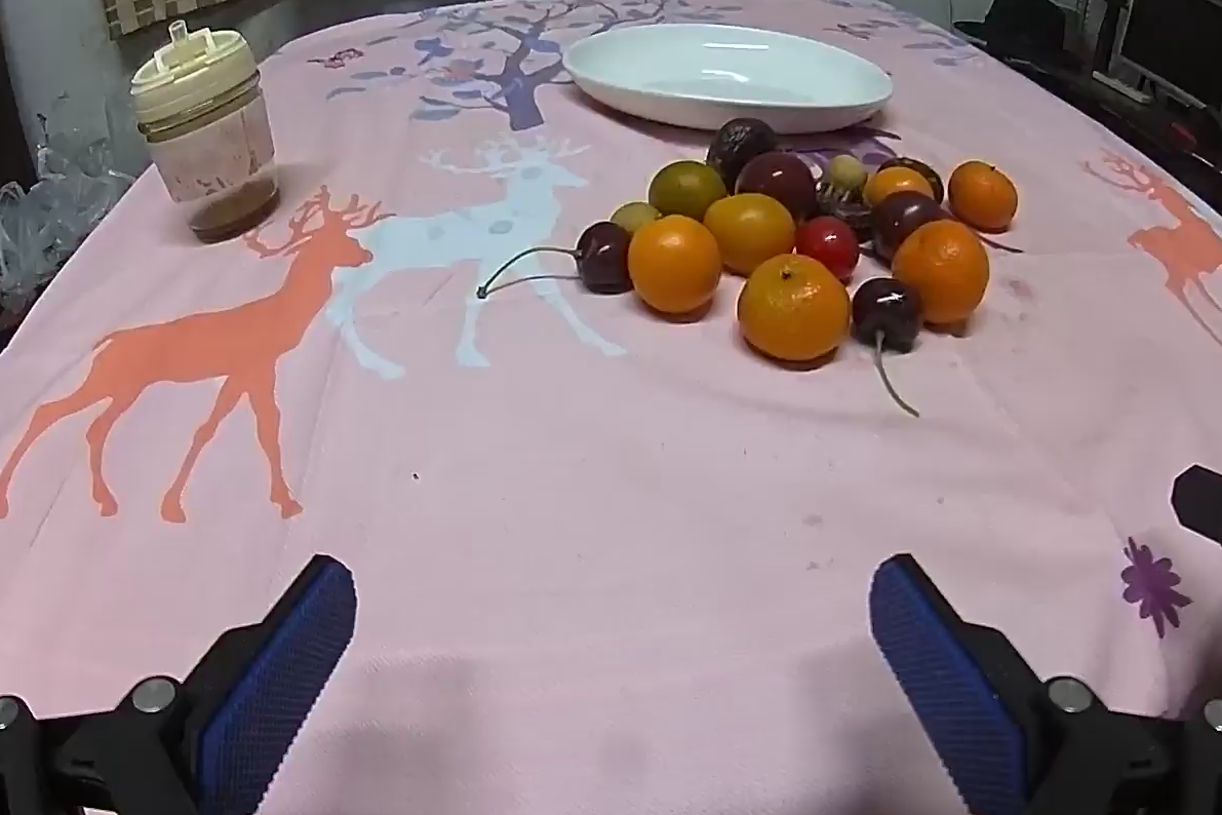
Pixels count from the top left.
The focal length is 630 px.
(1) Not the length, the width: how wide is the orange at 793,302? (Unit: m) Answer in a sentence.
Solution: In reality, the orange at 793,302 is 0.042 meters wide.
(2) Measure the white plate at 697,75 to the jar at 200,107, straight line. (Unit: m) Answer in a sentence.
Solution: The actual distance between the white plate at 697,75 and the jar at 200,107 is close to 0.386 meters.
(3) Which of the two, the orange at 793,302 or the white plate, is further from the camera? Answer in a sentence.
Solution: Of the orange at 793,302 and the white plate, the camera is farther from the white plate.
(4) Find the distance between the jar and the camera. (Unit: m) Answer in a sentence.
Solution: Seen from the camera, the jar lies at a depth of 0.273 meters.
